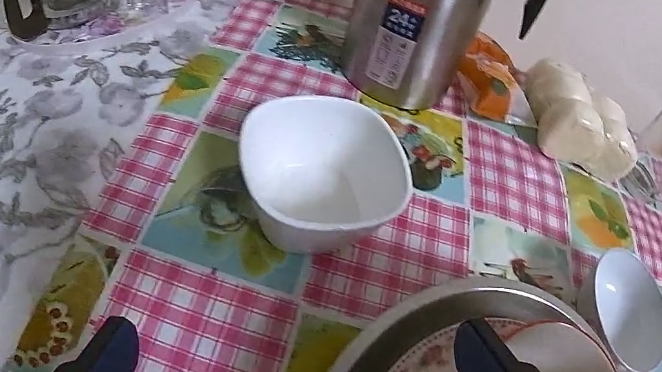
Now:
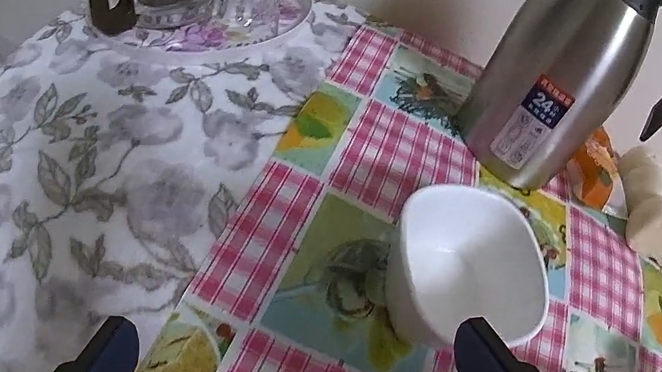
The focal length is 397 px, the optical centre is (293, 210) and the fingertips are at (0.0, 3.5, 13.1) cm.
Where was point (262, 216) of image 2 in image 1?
[144, 158]
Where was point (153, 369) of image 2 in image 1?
[54, 292]
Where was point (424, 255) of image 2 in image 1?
[276, 165]
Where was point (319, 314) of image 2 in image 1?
[192, 230]
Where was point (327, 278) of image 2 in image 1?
[200, 200]
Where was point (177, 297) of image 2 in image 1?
[74, 231]
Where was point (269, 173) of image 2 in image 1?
[152, 124]
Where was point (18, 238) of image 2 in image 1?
out of view
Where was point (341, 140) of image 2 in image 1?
[217, 88]
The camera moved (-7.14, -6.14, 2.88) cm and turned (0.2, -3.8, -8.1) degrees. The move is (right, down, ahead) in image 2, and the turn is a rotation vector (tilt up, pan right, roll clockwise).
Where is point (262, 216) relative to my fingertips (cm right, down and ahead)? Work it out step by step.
Match in image 1: (144, 158)
Lens distortion: too large to triangulate
Depth by eye: about 28.4 cm
Right of the camera = (x - centre x) * depth / focal length = (262 - 293) * 28.4 / 397 = -2.2 cm
Down from the camera = (y - centre y) * depth / focal length = (216 - 210) * 28.4 / 397 = 0.4 cm
From the fingertips = (right, down, depth) - fingertips = (-2.2, 0.4, 28.4) - (0.0, 3.5, 13.1) = (-2.2, -3.1, 15.3) cm
Would the fingertips close on that exact spot? no
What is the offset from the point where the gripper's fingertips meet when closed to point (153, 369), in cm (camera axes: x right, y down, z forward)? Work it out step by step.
Match in image 1: (54, 292)
Lens distortion: too large to triangulate
Depth by eye: about 21.6 cm
Right of the camera: about -8.5 cm
Down from the camera: about 9.6 cm
From the fingertips = (right, down, depth) - fingertips = (-8.5, 9.6, 21.6) - (0.0, 3.5, 13.1) = (-8.5, 6.1, 8.5) cm
Would the fingertips close on that exact spot? no
